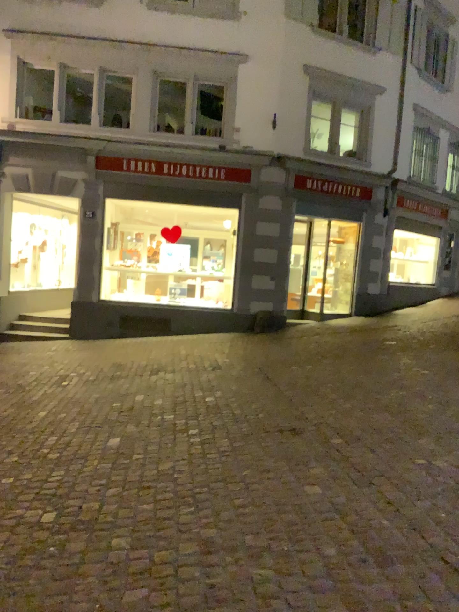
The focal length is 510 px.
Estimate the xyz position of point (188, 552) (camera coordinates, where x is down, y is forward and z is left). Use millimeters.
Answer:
(1164, 2344, 183)

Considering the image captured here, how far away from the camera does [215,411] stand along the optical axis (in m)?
4.66

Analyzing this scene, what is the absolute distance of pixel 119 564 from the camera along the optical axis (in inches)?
89.6

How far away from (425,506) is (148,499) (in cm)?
151

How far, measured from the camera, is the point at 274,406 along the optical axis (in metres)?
4.77

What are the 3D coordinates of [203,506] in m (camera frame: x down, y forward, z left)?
(1.14, 2.80, 0.14)

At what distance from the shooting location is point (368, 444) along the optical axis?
3648mm

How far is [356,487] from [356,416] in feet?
4.82

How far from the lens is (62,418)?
450cm

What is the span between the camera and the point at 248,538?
8.03 ft

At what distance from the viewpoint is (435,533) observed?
2.41 meters

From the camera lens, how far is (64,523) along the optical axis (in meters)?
2.68

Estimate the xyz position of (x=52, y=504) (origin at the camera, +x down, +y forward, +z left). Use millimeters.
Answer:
(1172, 2908, 1005)

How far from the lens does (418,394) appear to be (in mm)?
4957

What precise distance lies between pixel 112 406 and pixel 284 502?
245 centimetres
